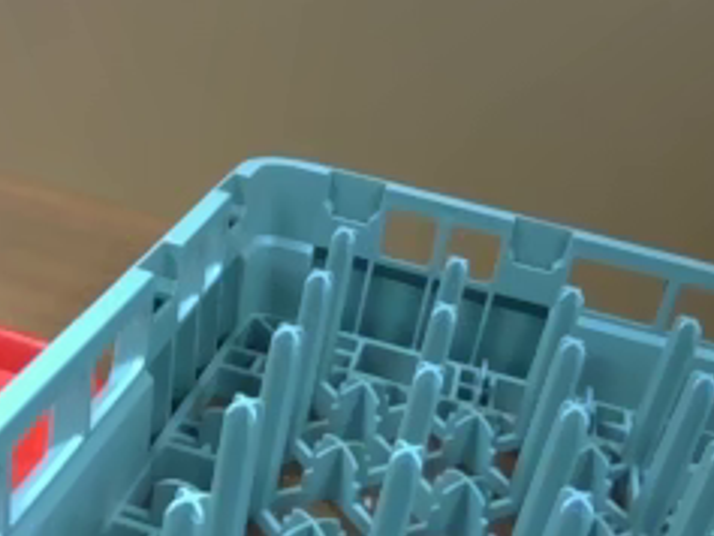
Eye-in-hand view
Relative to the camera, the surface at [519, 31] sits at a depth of 55.6 centimeters.
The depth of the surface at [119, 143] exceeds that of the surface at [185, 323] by 21.7 centimeters.
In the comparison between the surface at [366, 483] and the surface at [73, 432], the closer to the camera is the surface at [73, 432].
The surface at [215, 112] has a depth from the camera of 60.7 centimeters.
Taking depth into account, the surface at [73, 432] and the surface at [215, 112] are 33.2 centimeters apart.
